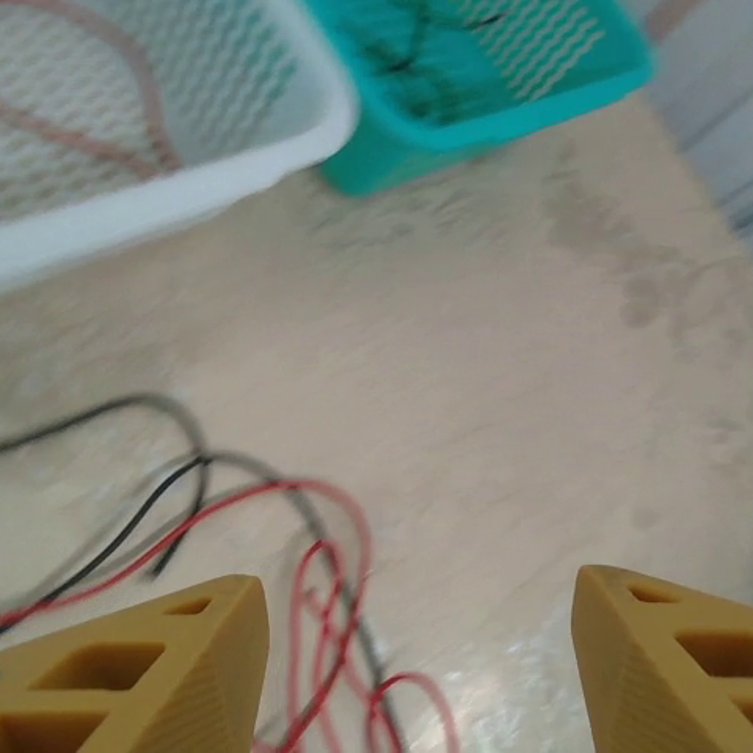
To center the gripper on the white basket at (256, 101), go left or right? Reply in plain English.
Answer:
The white basket at (256, 101) is positioned to the gripper's left.
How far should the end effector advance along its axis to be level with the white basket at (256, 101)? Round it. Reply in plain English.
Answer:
Measured along the approach axis, the fingertips are short of the white basket at (256, 101) by 26 centimetres.
